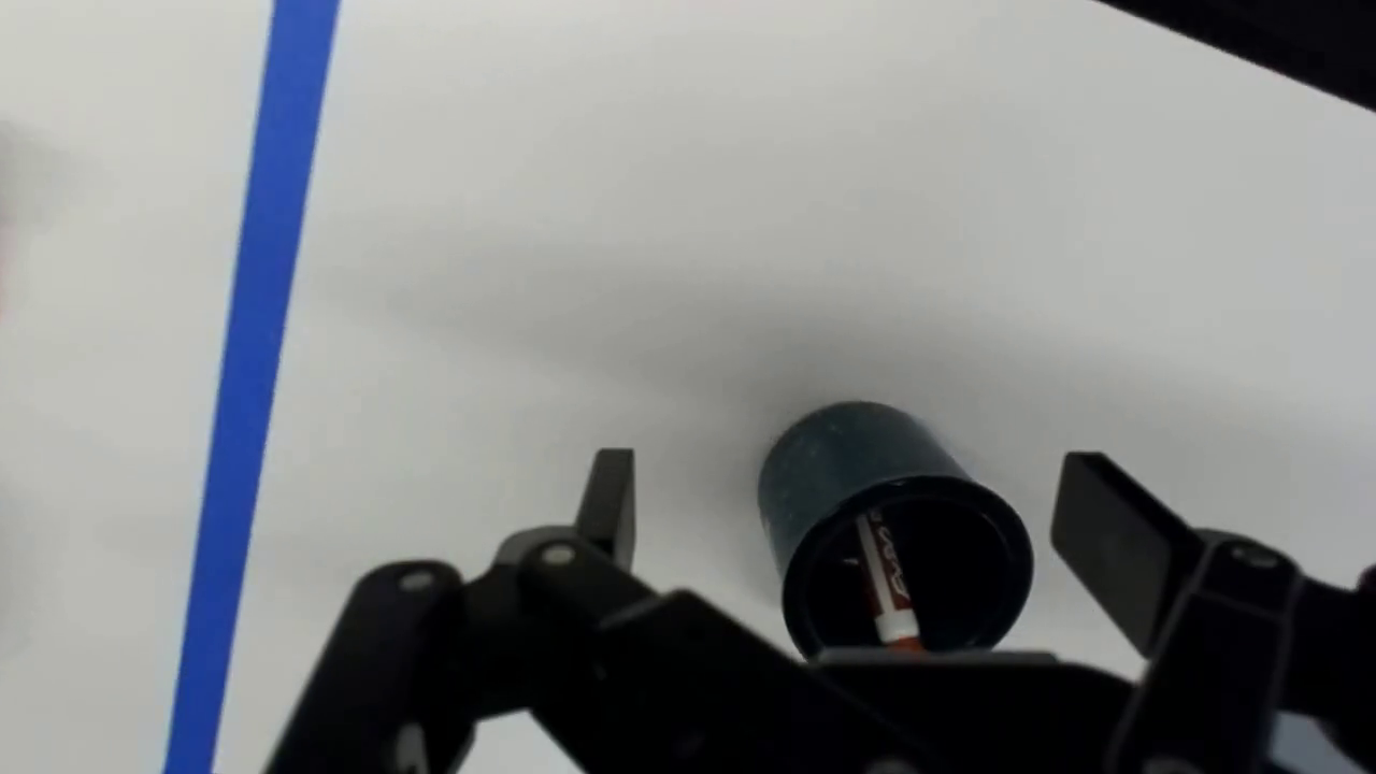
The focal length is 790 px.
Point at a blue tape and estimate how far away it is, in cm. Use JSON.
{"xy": [255, 283], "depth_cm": 34.7}
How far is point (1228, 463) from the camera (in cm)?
42.5
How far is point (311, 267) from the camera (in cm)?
34.7
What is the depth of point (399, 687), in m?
0.088
